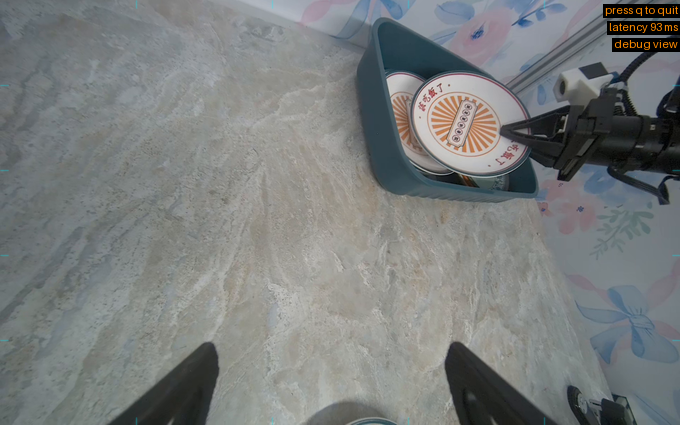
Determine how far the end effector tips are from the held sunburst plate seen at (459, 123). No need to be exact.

Distance is 391 millimeters.

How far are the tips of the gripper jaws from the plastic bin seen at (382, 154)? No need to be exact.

I estimate 259 millimeters.

